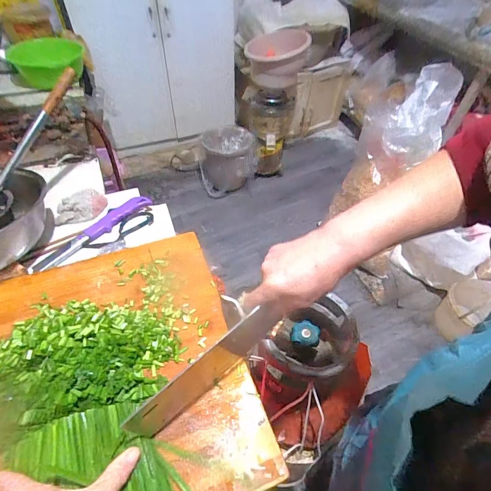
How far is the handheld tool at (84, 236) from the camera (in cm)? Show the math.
Opposite edges: (31, 273), (146, 197)
Physical span across the line of sight ~ 31.8 cm
Span in pixels = sqrt((146 - 31)**2 + (273 - 197)**2) = 138 px
Focal length ~ 320 px
Depth = focal length * physical span / span in pixels = 320 * 31.8 / 138 = 73.7 cm
